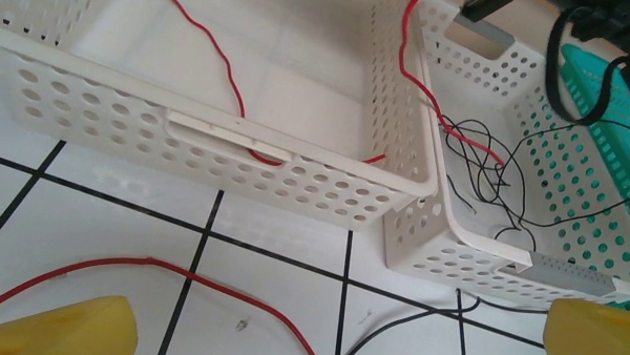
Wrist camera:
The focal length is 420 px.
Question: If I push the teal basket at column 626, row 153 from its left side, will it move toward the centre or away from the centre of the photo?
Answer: away from the centre

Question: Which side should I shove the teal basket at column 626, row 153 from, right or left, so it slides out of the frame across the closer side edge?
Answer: left

